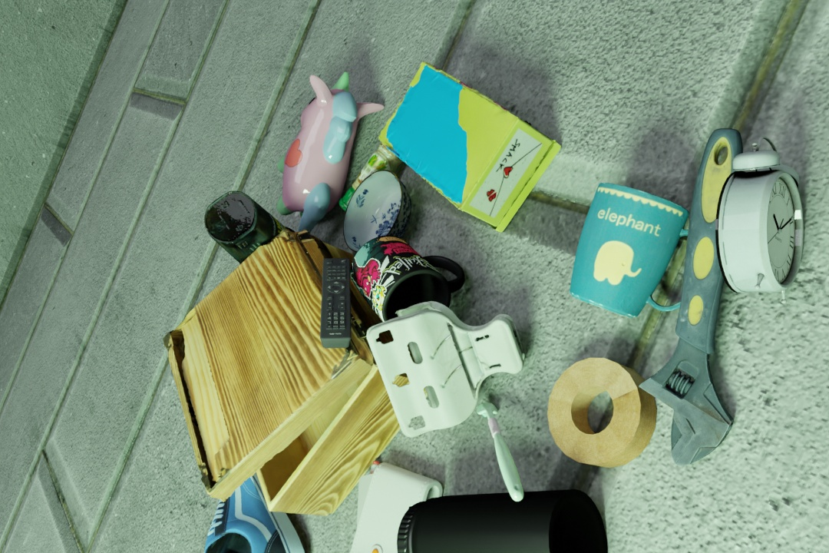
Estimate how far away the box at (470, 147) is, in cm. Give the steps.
Opposite edges: (398, 106), (531, 192)
Real size ≈ 18.8 cm
Apparent size = √((531 − 398)² + (192 − 106)²) = 158 px
Focal length ≈ 700 px
Distance = focal length × real size ÷ apparent size = 700 × 18.8 ÷ 158 = 83.3 cm
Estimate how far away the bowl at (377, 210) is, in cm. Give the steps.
Opposite edges: (393, 173), (351, 250)
Real size ≈ 11.4 cm
Apparent size = √((393 − 351)² + (250 − 173)²) = 88 px
Distance = focal length × real size ÷ apparent size = 700 × 11.4 ÷ 88 = 90.7 cm
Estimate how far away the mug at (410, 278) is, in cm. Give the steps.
Opposite edges: (353, 277), (466, 277)
Real size ≈ 12.9 cm
Apparent size = 466 − 353 = 113 px
Distance = focal length × real size ÷ apparent size = 700 × 12.9 ÷ 113 = 79.9 cm
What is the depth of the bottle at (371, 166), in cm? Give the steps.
Opposite edges: (391, 150), (342, 210)
Real size ≈ 10.6 cm
Apparent size = √((391 − 342)² + (210 − 150)²) = 77 px
Distance = focal length × real size ÷ apparent size = 700 × 10.6 ÷ 77 = 96.4 cm
